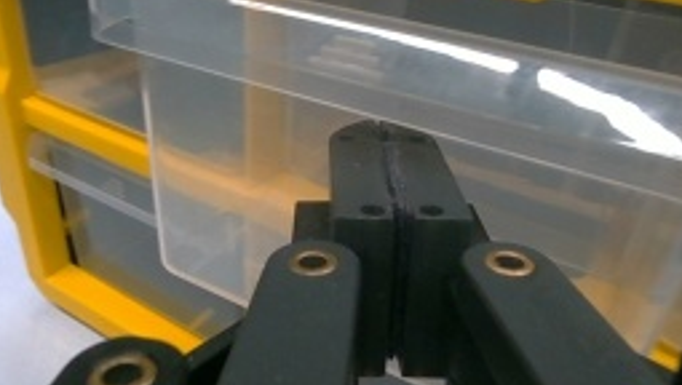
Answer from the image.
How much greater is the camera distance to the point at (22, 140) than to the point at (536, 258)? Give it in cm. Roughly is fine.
17 cm.
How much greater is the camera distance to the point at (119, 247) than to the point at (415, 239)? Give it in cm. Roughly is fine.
18 cm.
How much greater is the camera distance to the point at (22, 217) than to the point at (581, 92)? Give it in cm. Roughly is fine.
20 cm.
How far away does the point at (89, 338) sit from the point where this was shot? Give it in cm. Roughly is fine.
29 cm.
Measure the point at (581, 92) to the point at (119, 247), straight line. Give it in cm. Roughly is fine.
24 cm.
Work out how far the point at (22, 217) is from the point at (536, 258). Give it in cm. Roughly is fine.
27 cm.
